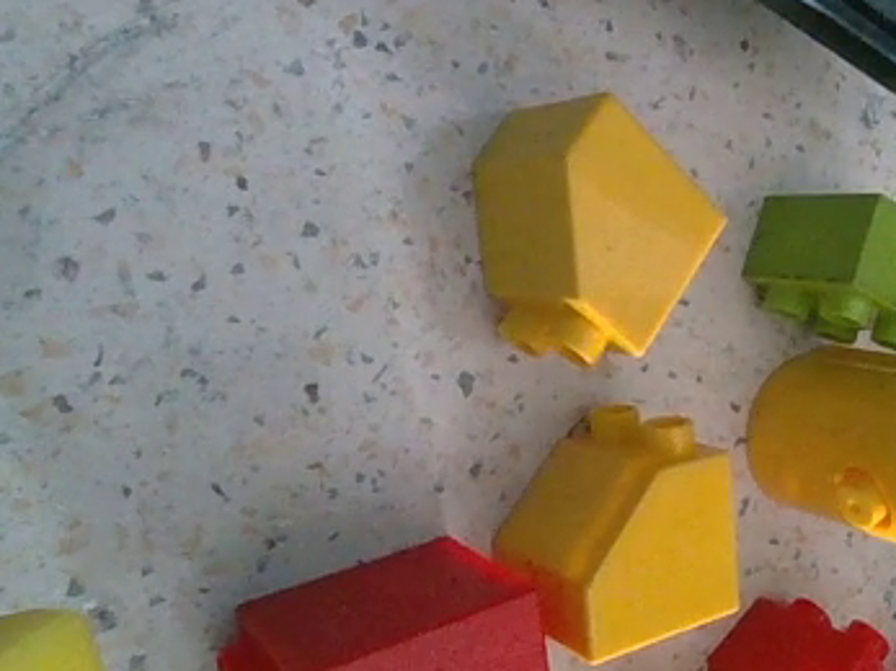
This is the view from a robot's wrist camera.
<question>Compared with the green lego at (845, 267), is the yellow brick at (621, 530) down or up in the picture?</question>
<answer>Down</answer>
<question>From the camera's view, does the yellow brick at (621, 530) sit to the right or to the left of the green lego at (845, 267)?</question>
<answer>Left</answer>
